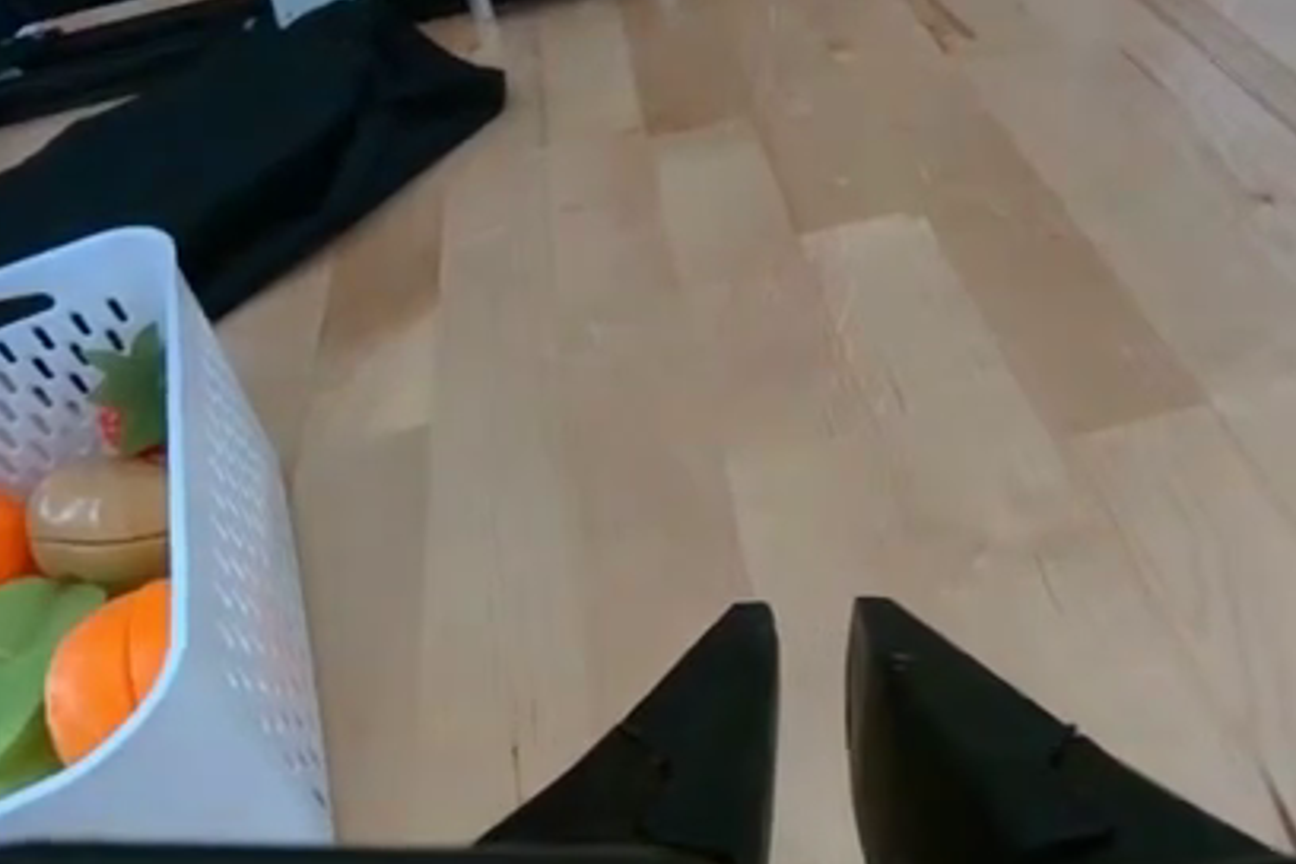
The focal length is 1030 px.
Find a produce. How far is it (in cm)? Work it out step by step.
Location: (100, 500)
Endpoints: (98, 459), (98, 582)
Size in the image = 582 - 459 = 123 px
True size ≈ 3.6 cm
Depth = focal length * true size / size in the image = 1030 * 3.6 / 123 = 30.1 cm
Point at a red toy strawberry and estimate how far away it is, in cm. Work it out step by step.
Location: (128, 395)
Endpoints: (127, 352), (133, 456)
Size in the image = sqrt((133 - 127)^2 + (456 - 352)^2) = 104 px
True size ≈ 3.2 cm
Depth = focal length * true size / size in the image = 1030 * 3.2 / 104 = 31.7 cm
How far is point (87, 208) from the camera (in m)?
0.476
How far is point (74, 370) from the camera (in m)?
0.314
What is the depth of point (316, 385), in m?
0.377
